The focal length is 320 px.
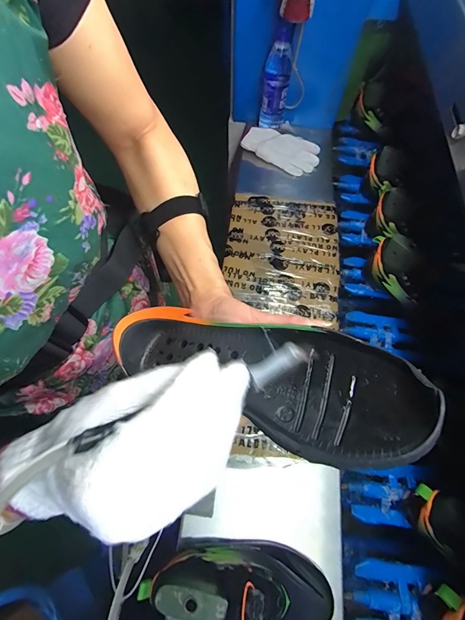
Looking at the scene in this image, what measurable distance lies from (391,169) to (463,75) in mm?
363

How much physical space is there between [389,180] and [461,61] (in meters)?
0.359

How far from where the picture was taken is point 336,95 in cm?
81.3

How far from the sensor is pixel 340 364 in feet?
0.796

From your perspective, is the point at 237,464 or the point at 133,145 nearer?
the point at 133,145

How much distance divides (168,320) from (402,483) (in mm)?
505

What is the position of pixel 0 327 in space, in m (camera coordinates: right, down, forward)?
(-0.142, 0.011, 0.197)

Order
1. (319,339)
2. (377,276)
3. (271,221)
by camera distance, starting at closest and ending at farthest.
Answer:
(319,339)
(377,276)
(271,221)

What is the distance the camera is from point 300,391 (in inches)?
9.56

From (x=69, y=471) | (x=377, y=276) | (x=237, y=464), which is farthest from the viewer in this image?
(x=377, y=276)

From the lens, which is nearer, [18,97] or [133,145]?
[18,97]

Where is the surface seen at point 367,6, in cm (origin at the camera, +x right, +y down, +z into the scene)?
(27.8, -62.6, 66.4)

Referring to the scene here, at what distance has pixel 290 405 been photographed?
0.240 meters

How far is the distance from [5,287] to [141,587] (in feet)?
1.239

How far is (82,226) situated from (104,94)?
0.438 ft

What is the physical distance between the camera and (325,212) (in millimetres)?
742

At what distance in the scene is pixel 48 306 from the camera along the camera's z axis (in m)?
0.229

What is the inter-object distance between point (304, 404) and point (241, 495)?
2.650 ft

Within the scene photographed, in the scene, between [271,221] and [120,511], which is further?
[271,221]

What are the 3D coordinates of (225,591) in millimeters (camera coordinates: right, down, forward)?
(-8, 317, 362)

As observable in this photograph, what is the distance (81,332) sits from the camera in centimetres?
31.8

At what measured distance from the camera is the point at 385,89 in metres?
0.805

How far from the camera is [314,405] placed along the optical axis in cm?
23.4
